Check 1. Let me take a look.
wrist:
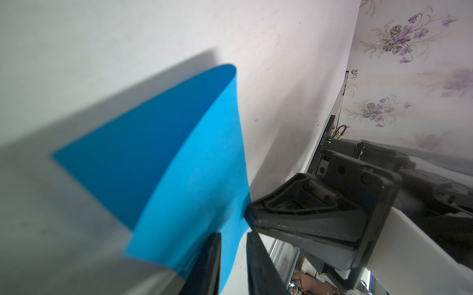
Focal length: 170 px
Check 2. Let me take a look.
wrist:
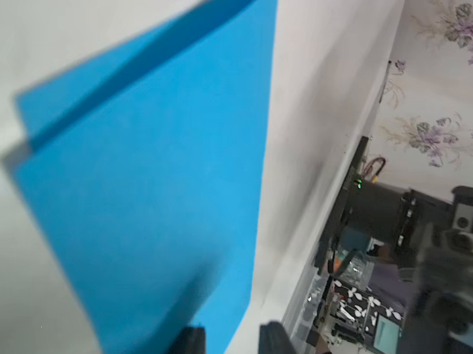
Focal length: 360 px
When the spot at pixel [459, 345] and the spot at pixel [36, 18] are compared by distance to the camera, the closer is the spot at pixel [36, 18].
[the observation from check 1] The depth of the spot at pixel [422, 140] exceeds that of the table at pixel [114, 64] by 58 centimetres.
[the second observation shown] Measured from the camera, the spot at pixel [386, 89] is 76 centimetres away.
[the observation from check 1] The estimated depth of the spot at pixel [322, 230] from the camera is 12 centimetres.
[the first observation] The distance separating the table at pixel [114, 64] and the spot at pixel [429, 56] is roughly 77 centimetres.
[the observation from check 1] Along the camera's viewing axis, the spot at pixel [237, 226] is 12 centimetres out.
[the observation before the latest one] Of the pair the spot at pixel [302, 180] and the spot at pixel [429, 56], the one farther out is the spot at pixel [429, 56].
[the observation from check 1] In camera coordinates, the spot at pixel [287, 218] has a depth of 12 centimetres.
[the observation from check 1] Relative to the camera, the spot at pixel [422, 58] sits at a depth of 49 centimetres.
